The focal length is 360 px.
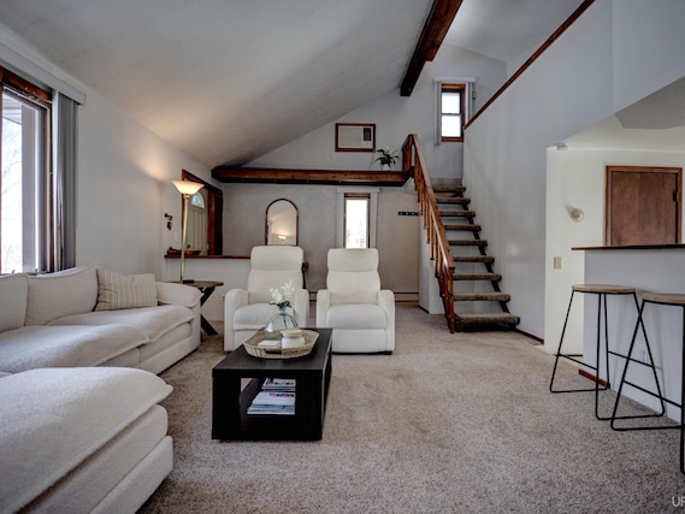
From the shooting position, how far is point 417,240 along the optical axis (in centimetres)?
753

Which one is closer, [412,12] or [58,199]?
[58,199]

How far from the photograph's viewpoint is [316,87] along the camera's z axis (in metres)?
5.55

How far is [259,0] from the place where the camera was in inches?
128

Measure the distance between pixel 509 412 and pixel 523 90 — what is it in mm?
3609

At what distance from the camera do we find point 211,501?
143 cm

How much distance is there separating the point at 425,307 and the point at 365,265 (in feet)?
7.42

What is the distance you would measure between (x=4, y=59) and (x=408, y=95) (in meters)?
6.56

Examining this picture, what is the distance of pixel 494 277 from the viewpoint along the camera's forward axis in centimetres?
481

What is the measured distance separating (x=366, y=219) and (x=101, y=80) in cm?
505

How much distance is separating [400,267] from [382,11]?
449 cm

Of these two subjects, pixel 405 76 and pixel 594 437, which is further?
pixel 405 76

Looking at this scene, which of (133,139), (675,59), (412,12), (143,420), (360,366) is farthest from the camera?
(412,12)

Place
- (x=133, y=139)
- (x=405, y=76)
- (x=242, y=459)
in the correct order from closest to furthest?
(x=242, y=459)
(x=133, y=139)
(x=405, y=76)

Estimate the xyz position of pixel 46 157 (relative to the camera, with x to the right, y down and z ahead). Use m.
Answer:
(-2.40, -0.81, 3.06)

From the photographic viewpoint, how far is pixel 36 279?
2.58 m

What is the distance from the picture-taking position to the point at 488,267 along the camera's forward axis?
205 inches

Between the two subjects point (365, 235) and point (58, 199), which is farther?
point (365, 235)

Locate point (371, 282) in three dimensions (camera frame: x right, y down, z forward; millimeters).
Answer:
(325, 281, 4010)

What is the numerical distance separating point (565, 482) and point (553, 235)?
2739mm

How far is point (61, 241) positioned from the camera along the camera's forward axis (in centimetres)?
315

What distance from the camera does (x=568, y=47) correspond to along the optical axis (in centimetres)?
326

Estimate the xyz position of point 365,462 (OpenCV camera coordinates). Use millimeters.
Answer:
(108, 951, 1675)
